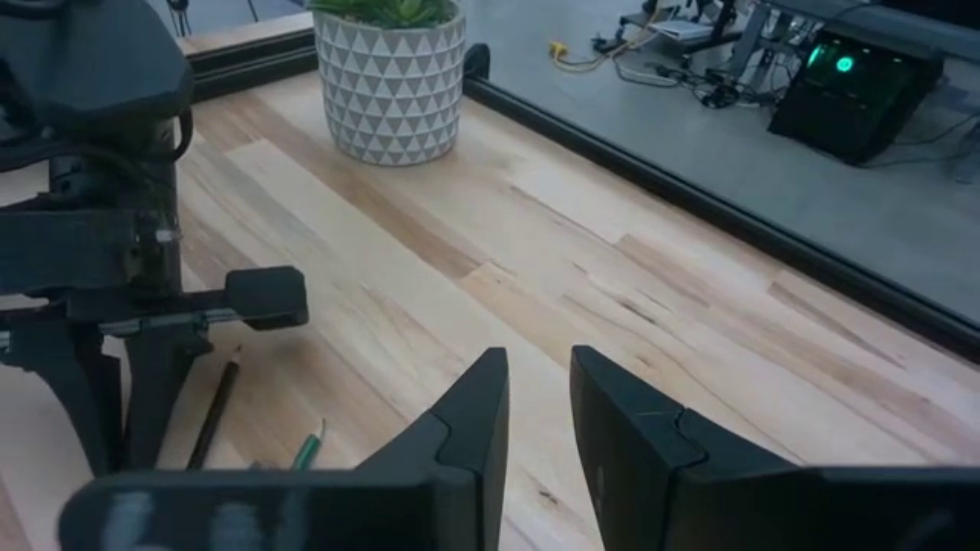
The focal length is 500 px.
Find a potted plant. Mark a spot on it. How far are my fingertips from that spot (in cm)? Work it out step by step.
Where the fingertips would meet: pixel (539, 361), depth ~ 10.9 cm
Potted plant: pixel (389, 40), depth ~ 39.1 cm
Forward = object depth - fingertip depth = 39.1 - 10.9 = 28.2 cm
Right of the fingertips ~ -9.1 cm
Down from the fingertips ~ -20.6 cm
Distance = sqrt(forward**2 + right**2 + down**2) = sqrt(28.2**2 + (-9.1)**2 + (-20.6)**2) = 36.1 cm
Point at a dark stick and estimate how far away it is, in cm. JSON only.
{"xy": [205, 436], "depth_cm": 27.1}
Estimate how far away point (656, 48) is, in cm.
326.9
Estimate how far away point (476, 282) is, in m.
0.379
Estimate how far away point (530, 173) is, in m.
0.494
